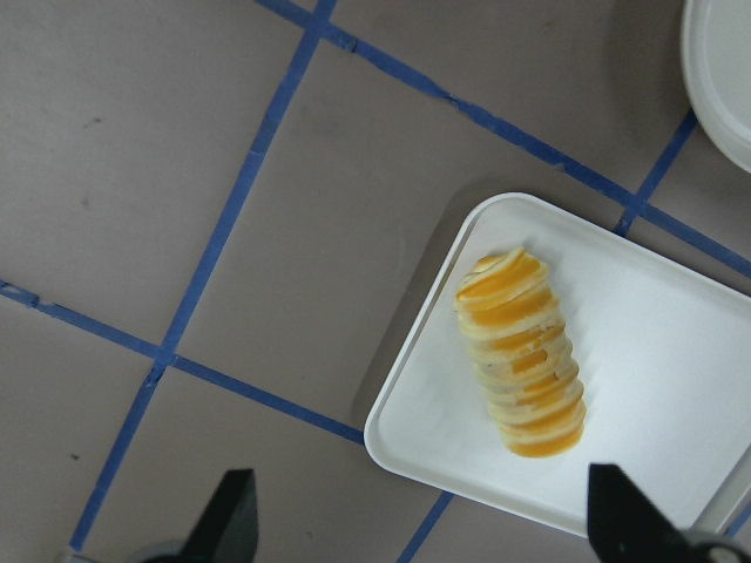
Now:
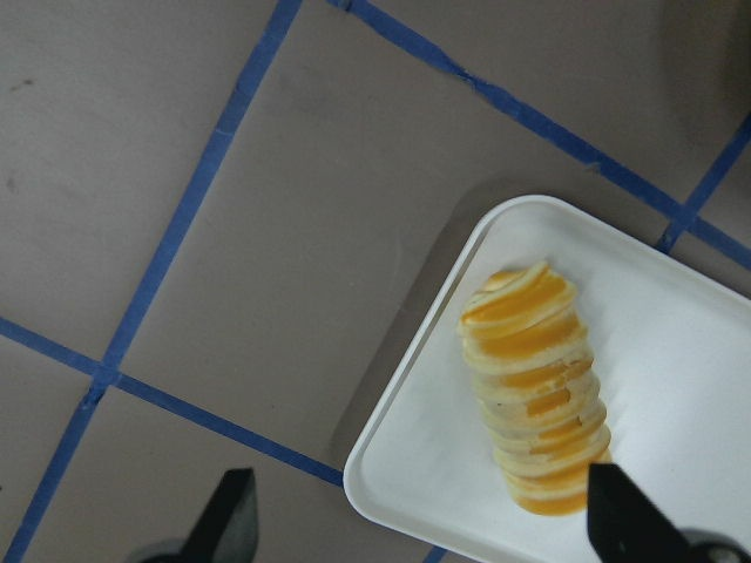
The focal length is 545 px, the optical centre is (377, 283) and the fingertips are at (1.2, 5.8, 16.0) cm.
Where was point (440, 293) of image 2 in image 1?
[438, 277]
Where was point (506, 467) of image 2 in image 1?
[498, 418]
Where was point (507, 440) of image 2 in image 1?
[497, 395]
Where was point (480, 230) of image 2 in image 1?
[468, 223]
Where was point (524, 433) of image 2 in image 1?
[511, 388]
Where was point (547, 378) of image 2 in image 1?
[527, 341]
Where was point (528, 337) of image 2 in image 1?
[510, 308]
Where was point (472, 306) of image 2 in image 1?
[464, 286]
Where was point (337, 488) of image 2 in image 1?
[358, 445]
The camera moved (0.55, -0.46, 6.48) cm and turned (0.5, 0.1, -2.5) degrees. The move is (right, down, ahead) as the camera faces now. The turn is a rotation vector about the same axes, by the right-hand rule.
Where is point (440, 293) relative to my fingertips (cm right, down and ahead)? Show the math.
In image 1: (438, 277)
Lens distortion: small
With the camera's turn undone = (438, 277) rotated by (-0.5, -0.1, 2.5) degrees = (437, 284)
Disparity in y = 284 - 293 = -9 px, too small to triangulate
Depth ≈ 30.3 cm
Right of the camera = (x - centre x) · depth / focal length = (440 - 377) · 30.3 / 545 = 3.5 cm
Down from the camera = (y - centre y) · depth / focal length = (293 - 283) · 30.3 / 545 = 0.6 cm
Offset = (right, down, depth) - fingertips = (3.5, 0.6, 30.3) - (1.2, 5.8, 16.0) = (2.3, -5.2, 14.3) cm
Between the fingers? no
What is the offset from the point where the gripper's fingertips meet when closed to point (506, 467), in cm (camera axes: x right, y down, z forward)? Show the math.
In image 1: (498, 418)
Lens distortion: small
With the camera's turn undone = (498, 418) rotated by (-0.5, -0.1, 2.5) degrees = (491, 428)
Disparity in y = 428 - 467 = -39 px
Pixels from centre = 428 - 283 = 145 px
Depth = (focal length · move down - pixels from centre · move ahead) / disparity = (545 · (-0.46) - 145 · 6.48) / (-39) = (-250.7 - 939.6) / (-39) = -1190.3 / (-39) = 30.5 cm
Right of the camera = (x - centre x) · depth / focal length = (506 - 377) · 30.5 / 545 = 7.2 cm
Down from the camera = (y - centre y) · depth / focal length = (467 - 283) · 30.5 / 545 = 10.3 cm
Offset = (right, down, depth) - fingertips = (7.2, 10.3, 30.5) - (1.2, 5.8, 16.0) = (6.0, 4.5, 14.5) cm
Between the fingers? no
